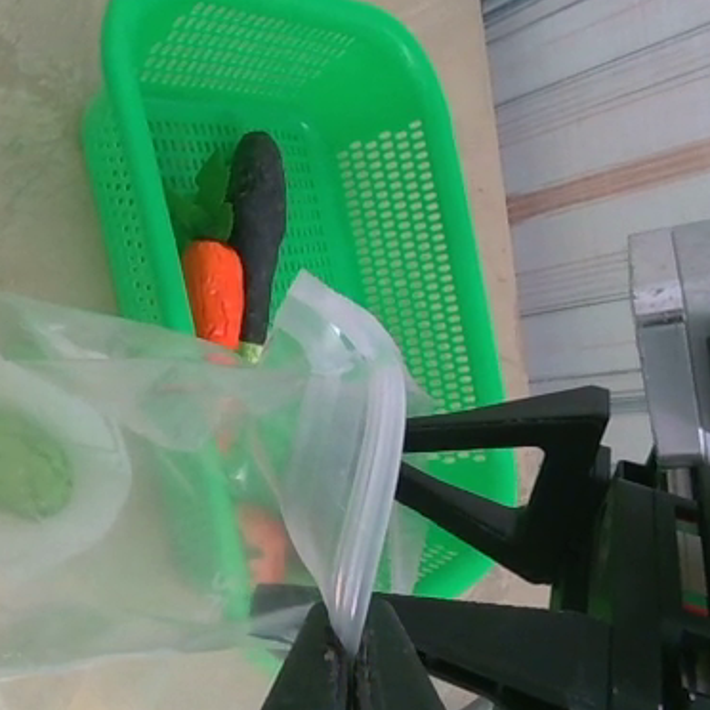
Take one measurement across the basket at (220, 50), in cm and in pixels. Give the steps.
Actual span: about 19.7 cm
Edge pixels: (275, 304), (363, 4)
Span in pixels = sqrt((363 - 275)^2 + (304 - 4)^2) = 313 px
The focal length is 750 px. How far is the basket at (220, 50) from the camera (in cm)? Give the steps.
Depth = focal length * actual span / span in pixels = 750 * 19.7 / 313 = 47.2 cm
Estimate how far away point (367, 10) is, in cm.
46.6
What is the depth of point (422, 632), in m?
0.154
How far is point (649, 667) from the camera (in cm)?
13.8
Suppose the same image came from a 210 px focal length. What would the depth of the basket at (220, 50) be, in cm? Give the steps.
Depth = focal length * actual span / span in pixels = 210 * 19.7 / 313 = 13.2 cm
